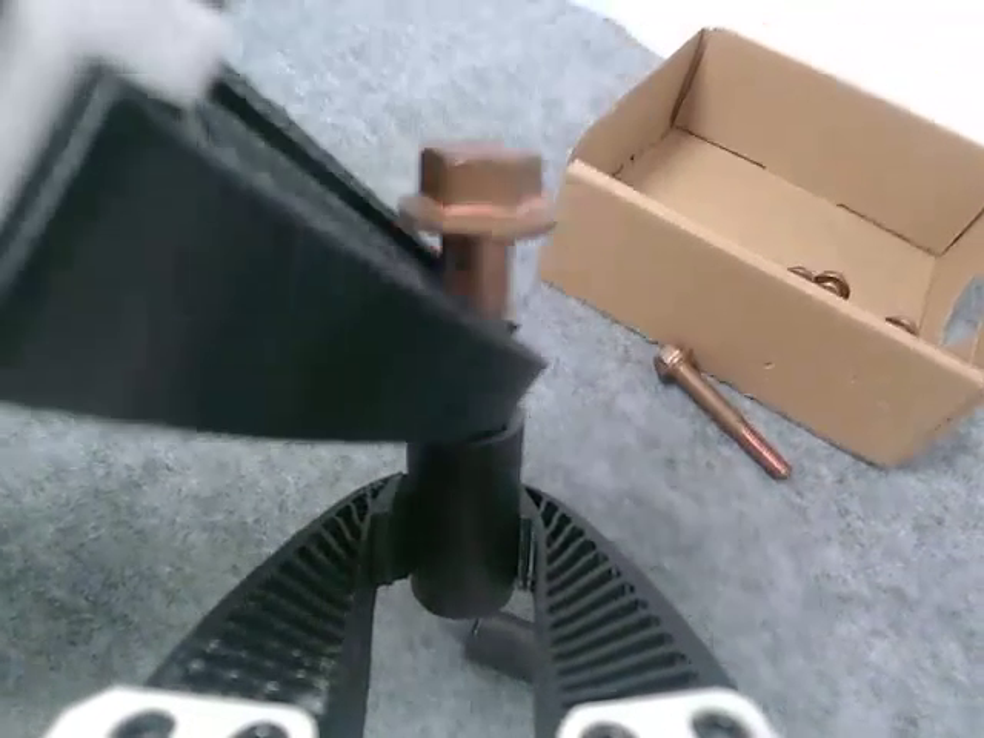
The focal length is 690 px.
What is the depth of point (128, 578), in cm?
22.9
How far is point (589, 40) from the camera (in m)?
0.502
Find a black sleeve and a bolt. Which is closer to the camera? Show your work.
Black sleeve: at (462, 515), depth ≈ 11.5 cm
Bolt: at (721, 412), depth ≈ 30.7 cm
Comparison: 11.5 < 30.7
Closer: black sleeve
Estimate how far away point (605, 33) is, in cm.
51.3
